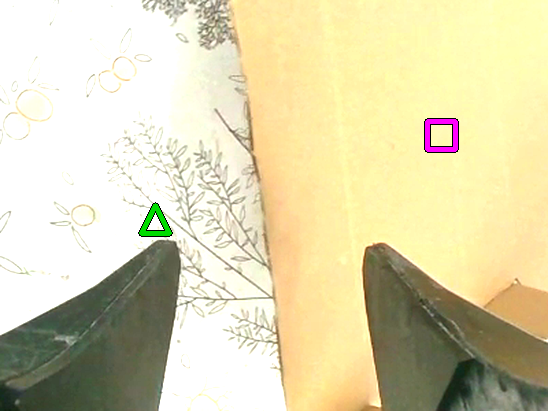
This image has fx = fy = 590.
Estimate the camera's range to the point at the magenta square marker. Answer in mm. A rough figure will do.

288

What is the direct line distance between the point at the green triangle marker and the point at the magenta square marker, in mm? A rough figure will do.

145

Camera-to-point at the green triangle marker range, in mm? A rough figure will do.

231

